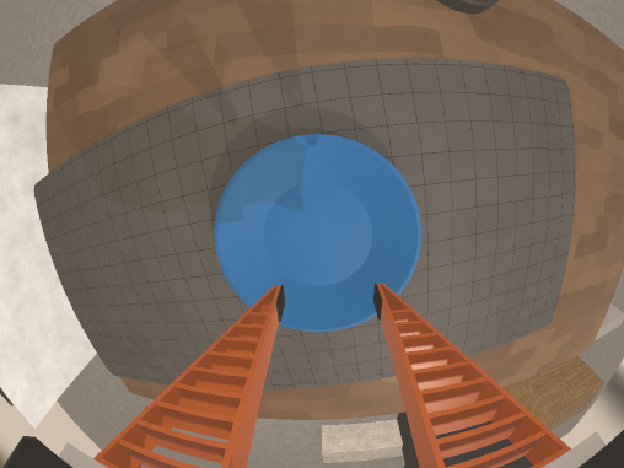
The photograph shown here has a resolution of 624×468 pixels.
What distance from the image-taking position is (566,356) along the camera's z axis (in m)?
0.255

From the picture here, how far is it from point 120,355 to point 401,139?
43.2cm

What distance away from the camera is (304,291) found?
0.216m

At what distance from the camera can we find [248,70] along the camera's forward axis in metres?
0.172

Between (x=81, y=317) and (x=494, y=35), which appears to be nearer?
(x=494, y=35)

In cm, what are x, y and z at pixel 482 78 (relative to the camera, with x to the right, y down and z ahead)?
(14.3, -13.5, 16.0)

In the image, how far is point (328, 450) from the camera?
1.284 m

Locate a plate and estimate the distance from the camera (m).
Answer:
(318, 230), 0.202 m

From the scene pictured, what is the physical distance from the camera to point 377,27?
0.156m

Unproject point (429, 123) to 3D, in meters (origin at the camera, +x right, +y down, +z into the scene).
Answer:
(0.091, -0.087, 0.177)

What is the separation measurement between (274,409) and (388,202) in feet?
0.951

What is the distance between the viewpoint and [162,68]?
0.559 ft

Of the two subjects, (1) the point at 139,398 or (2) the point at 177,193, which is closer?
(2) the point at 177,193

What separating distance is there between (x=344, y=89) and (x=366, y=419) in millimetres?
1939

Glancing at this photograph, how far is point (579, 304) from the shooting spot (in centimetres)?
22.3

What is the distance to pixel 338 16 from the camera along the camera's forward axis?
15.5cm

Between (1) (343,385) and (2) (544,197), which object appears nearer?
(2) (544,197)

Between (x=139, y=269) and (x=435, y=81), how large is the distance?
0.324 meters
